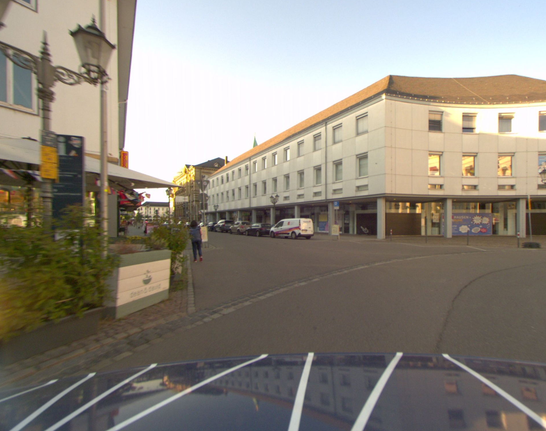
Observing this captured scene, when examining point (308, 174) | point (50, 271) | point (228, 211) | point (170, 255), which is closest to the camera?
point (50, 271)

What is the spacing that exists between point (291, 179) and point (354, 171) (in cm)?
1074

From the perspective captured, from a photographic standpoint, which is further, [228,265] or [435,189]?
[435,189]

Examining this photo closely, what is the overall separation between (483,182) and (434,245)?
32.5ft

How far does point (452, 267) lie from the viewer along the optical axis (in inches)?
317

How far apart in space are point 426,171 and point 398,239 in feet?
20.0

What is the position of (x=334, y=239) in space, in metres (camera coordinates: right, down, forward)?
(5.60, 2.13, 22.67)

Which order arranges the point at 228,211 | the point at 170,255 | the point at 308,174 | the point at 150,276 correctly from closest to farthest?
the point at 150,276, the point at 170,255, the point at 308,174, the point at 228,211

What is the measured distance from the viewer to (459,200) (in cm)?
2216

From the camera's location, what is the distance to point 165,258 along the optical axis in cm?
588

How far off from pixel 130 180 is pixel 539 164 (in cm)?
2887

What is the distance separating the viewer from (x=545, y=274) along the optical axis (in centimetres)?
647

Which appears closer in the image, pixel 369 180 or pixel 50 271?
pixel 50 271

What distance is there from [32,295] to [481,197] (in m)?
26.8

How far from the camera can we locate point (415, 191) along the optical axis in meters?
20.2

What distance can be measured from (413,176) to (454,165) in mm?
3986

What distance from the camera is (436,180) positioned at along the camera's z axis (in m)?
20.3

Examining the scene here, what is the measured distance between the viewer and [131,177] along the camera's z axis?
7.21 m

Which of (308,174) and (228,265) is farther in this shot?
(308,174)

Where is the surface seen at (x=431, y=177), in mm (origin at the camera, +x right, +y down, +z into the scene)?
(13524, -3276, 20545)

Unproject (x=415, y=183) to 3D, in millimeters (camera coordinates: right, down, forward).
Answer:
(11870, -2655, 20149)

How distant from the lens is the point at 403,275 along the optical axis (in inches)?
282

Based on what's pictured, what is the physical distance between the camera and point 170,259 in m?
5.98
